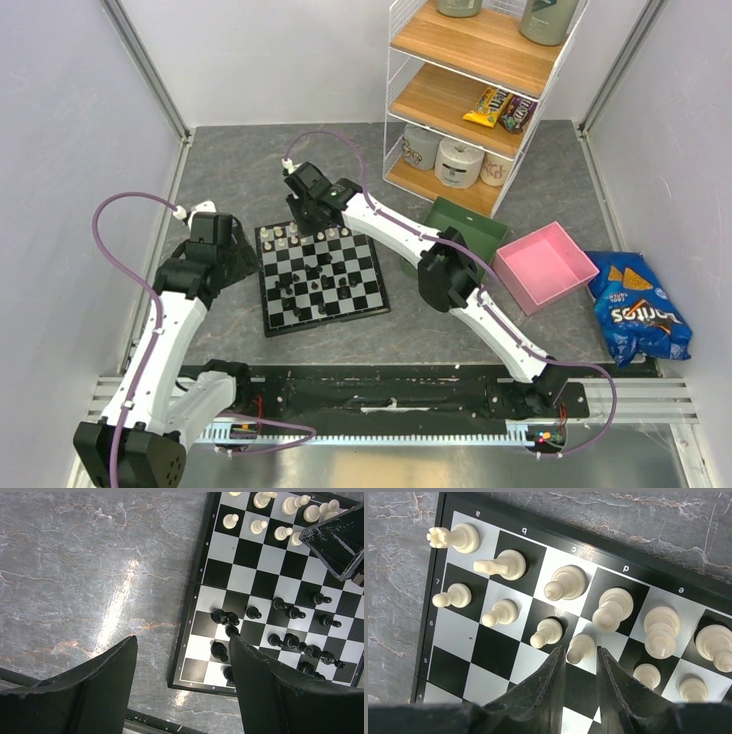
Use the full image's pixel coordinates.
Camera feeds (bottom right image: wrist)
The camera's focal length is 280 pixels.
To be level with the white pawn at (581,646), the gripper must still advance 10 millimetres.
